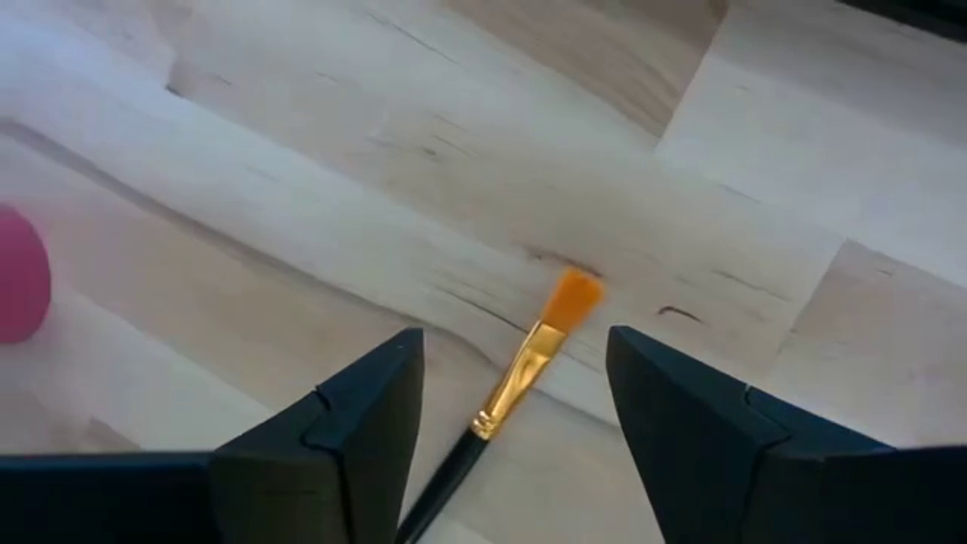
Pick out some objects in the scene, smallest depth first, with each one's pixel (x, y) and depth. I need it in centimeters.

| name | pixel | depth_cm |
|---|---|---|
| paintbrush | [577, 293] | 14.5 |
| black object | [469, 448] | 15.7 |

